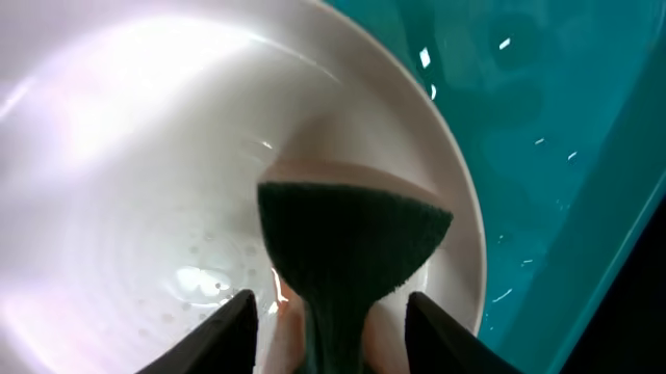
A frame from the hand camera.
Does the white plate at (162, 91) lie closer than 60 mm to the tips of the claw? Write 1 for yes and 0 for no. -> 0
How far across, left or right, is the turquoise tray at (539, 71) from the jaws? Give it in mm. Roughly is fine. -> right 68
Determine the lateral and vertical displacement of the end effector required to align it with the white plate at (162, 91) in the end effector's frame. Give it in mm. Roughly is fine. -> left 54 and up 54
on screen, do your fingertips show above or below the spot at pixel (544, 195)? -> below
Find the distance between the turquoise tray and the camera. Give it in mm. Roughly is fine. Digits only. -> 109
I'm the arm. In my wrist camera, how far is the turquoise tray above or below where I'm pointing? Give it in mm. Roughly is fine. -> up 60
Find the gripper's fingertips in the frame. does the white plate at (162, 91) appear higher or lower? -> higher
